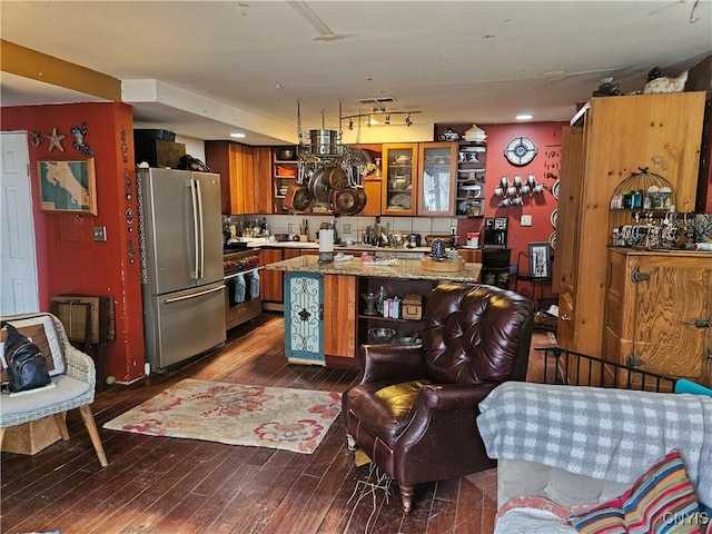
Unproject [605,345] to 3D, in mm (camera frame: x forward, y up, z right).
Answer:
(3076, -514, 1637)

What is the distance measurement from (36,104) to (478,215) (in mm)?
4839

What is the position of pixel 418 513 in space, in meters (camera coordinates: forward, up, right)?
(2.29, -1.21, 0.31)

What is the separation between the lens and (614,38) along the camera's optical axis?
2715 mm

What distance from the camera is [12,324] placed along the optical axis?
2.69m

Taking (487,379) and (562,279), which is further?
(562,279)

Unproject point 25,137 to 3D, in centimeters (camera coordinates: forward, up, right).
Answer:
(385, 106, -271)

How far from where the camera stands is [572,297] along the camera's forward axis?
3.49m

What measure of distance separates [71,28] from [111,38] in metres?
0.21

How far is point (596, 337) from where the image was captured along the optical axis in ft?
10.5

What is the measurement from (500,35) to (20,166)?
3848 mm

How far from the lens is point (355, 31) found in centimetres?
261

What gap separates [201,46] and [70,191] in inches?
70.3

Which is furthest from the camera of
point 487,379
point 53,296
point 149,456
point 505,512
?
point 53,296

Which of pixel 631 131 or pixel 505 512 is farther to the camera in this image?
pixel 631 131

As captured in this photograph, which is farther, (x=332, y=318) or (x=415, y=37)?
(x=332, y=318)

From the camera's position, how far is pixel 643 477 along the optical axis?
161 centimetres

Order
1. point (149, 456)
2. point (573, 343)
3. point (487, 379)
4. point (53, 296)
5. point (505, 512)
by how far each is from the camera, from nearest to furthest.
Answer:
1. point (505, 512)
2. point (487, 379)
3. point (149, 456)
4. point (573, 343)
5. point (53, 296)

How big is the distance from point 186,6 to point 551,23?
1869 millimetres

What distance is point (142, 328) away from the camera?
4016mm

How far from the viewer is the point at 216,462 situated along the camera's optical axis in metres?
2.74

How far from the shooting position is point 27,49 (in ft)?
9.52

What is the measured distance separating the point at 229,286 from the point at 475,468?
11.8ft
